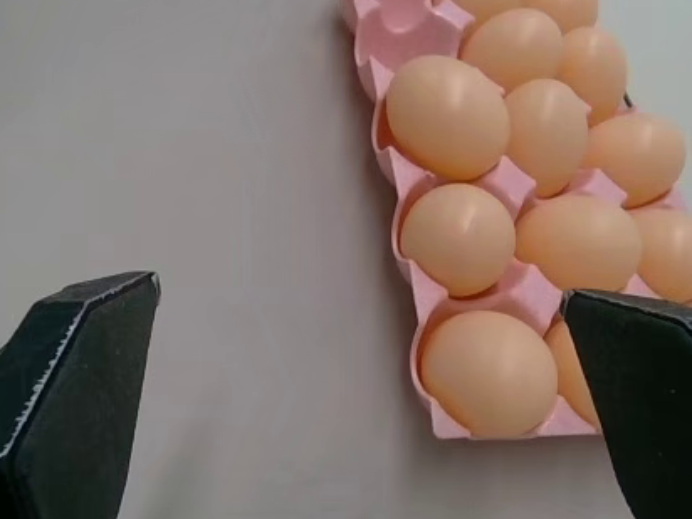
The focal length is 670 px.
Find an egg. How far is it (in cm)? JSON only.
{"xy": [487, 368], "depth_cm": 19.9}
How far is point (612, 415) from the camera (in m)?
0.090
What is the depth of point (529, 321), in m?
0.224
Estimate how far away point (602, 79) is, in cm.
28.8
